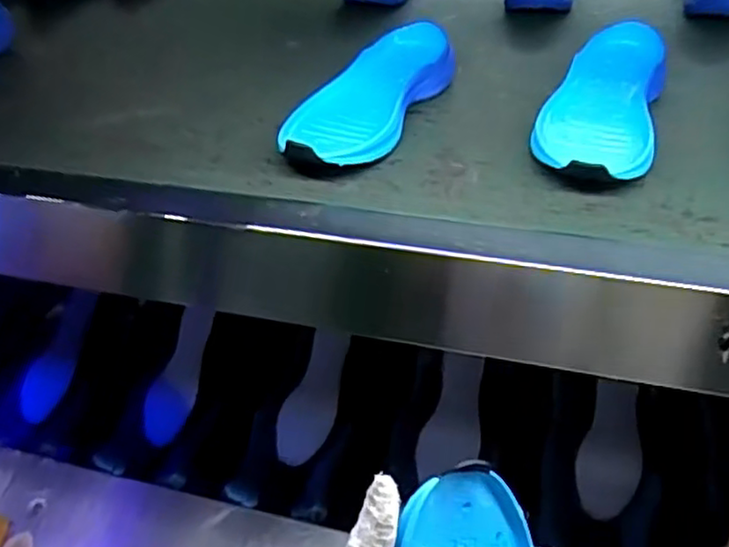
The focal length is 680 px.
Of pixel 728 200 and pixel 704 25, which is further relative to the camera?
pixel 704 25

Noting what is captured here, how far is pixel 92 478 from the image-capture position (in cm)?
86.8

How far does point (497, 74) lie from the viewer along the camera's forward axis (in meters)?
0.706

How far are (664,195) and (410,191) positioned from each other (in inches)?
7.52

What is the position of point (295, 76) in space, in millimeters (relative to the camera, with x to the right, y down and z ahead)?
(-73, -209, 724)

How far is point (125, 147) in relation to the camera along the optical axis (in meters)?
0.632

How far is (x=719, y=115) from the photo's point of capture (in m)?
0.609

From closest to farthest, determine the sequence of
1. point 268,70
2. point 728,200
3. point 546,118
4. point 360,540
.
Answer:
point 360,540, point 728,200, point 546,118, point 268,70

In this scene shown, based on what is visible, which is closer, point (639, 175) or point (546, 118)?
point (639, 175)

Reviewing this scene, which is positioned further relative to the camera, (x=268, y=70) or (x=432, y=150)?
(x=268, y=70)

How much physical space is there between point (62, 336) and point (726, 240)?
90.9 cm

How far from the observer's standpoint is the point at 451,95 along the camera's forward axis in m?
0.666

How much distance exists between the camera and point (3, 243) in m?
1.127

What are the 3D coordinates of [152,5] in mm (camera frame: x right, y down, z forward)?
(-303, -383, 977)

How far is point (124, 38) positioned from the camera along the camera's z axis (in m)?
0.879

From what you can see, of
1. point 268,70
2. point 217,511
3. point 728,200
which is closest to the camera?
point 728,200

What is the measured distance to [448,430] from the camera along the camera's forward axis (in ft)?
2.893

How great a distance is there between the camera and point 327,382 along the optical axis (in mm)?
941

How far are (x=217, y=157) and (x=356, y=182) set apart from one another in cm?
13.5

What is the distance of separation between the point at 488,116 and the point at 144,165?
0.311 meters

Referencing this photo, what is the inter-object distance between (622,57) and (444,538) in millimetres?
468

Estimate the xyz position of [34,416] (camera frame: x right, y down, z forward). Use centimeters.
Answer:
(-47.4, 20.5, 98.5)

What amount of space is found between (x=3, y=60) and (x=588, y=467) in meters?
0.881
